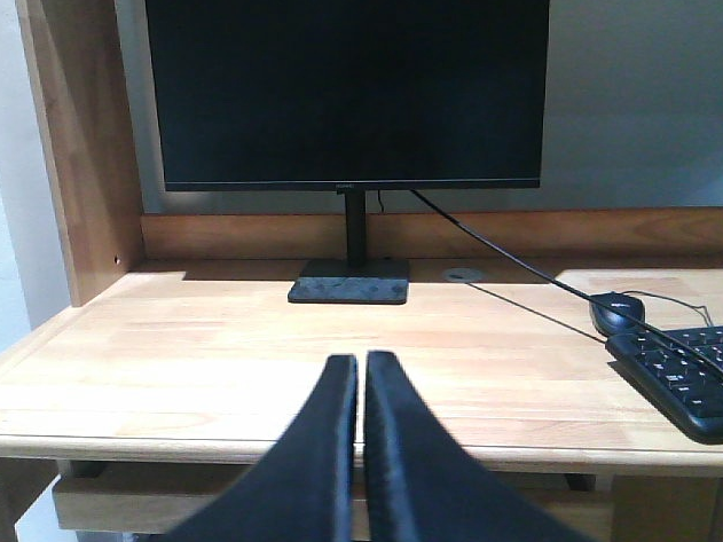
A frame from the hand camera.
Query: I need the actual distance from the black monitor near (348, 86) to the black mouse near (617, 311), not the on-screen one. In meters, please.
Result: 0.448 m or so.
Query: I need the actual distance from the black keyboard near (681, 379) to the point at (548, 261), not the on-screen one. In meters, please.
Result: 0.415 m or so.
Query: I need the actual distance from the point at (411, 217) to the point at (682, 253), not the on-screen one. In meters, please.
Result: 0.450 m or so.
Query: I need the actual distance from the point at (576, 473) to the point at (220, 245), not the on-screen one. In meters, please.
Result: 0.698 m or so.
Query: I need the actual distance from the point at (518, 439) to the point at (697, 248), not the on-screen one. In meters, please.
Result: 0.633 m or so.
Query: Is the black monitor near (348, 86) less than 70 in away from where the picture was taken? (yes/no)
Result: Yes.
